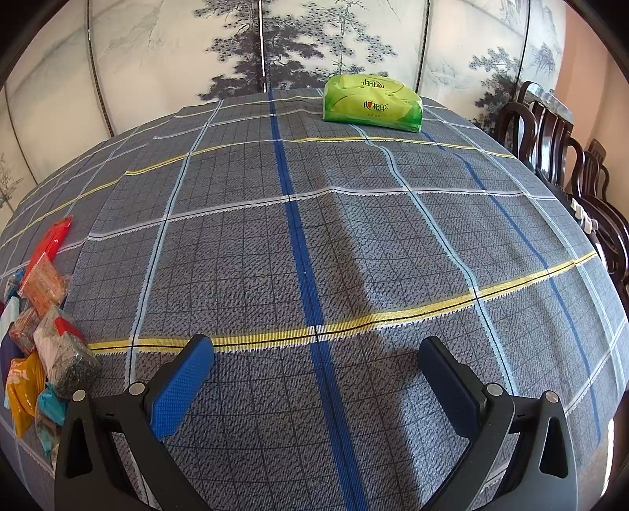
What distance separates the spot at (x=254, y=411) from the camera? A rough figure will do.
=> From the lens, the spot at (x=254, y=411) is about 4 inches away.
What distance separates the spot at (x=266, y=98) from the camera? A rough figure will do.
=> From the lens, the spot at (x=266, y=98) is about 15 inches away.
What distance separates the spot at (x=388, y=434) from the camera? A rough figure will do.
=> From the lens, the spot at (x=388, y=434) is about 3 inches away.
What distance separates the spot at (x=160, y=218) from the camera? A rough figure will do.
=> From the lens, the spot at (x=160, y=218) is about 7 inches away.
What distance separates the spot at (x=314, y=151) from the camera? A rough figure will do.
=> From the lens, the spot at (x=314, y=151) is about 9 inches away.
